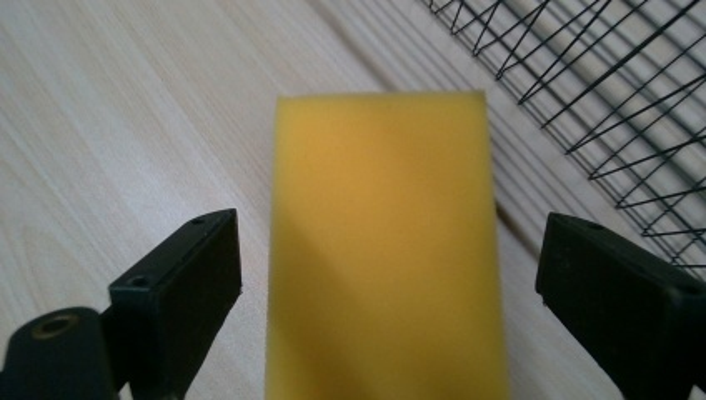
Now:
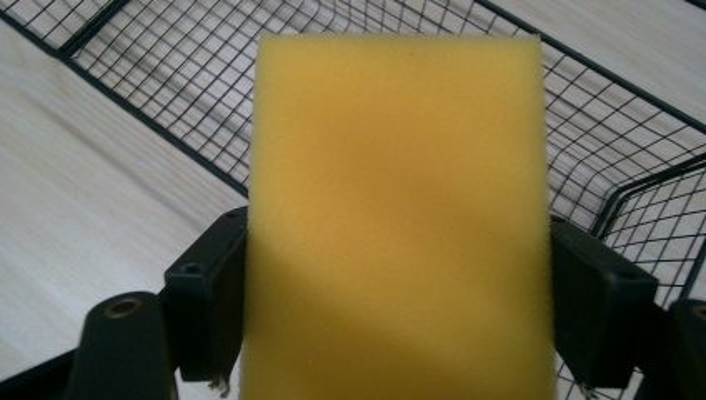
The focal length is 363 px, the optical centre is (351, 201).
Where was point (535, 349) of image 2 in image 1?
moved
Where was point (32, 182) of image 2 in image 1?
[258, 81]
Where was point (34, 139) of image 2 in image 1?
[270, 16]
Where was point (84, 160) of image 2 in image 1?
[338, 67]
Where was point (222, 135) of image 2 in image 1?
[565, 82]
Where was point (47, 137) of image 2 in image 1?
[289, 18]
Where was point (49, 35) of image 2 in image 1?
out of view
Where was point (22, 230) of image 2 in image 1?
[234, 151]
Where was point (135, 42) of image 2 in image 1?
out of view
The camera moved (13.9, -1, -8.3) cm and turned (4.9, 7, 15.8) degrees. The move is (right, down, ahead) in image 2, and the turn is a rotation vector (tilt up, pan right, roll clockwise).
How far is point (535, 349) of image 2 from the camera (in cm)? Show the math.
Match in image 1: it moved, so can't triangulate
Estimated depth ≈ 7.5 cm
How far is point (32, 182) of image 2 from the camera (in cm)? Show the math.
Match in image 1: (258, 81)
Lens distortion: small
With the camera's turn undone = (258, 81) rotated by (-4.9, -7, -15.8) degrees = (186, 146)
Disparity in x = 186 - 32 = 154 px
Pixels from centre = 186 - 351 = -165 px
Depth = (focal length * move right - pixels from centre * move ahead) / disparity = (363 * 13.9 - (-165) * (-8.3)) / 154 = (5045.7 - 1369.5) / 154 = 3676.2 / 154 = 23.9 cm
